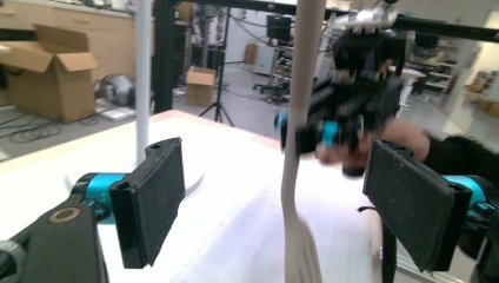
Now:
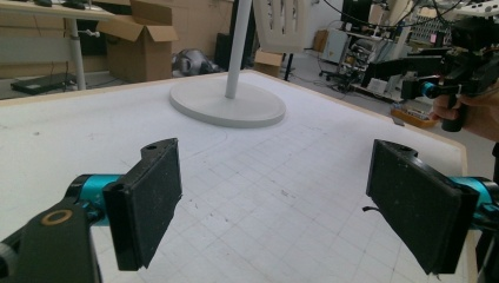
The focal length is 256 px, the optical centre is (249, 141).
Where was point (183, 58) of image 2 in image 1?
[107, 85]
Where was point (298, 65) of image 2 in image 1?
[232, 80]
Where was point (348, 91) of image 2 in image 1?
[282, 102]
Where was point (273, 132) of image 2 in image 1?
[190, 204]
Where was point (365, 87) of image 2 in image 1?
hidden
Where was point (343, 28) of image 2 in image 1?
[270, 43]
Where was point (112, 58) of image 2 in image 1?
[16, 91]
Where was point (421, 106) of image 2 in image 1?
hidden
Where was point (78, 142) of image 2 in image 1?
out of view
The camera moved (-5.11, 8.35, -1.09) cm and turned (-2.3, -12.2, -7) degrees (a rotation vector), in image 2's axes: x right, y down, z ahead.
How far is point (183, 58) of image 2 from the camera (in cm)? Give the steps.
Same point in image 1: (107, 85)
Lens distortion: small
Without the rotation = (107, 85) rotated by (2.3, 12.2, 7) degrees = (178, 67)
Shift in y = 67 - 58 = 9 px, too small to triangulate
Estimated depth ≈ 241.5 cm
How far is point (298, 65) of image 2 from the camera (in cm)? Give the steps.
Same point in image 1: (232, 80)
Lens distortion: small
Without the rotation = (232, 80) rotated by (2.3, 12.2, 7) degrees = (295, 70)
Shift in y = 70 - 65 = 5 px, too small to triangulate
Estimated depth ≈ 408.7 cm
